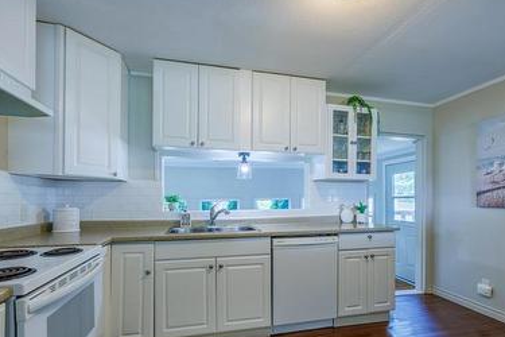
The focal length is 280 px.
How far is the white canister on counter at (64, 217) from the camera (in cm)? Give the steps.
Opposite edges: (51, 219), (80, 219)
True span: about 22.2 cm
Span in the image = 80 - 51 = 29 px
Depth = focal length * true span / span in the image = 280 * 22.2 / 29 = 214.3 cm
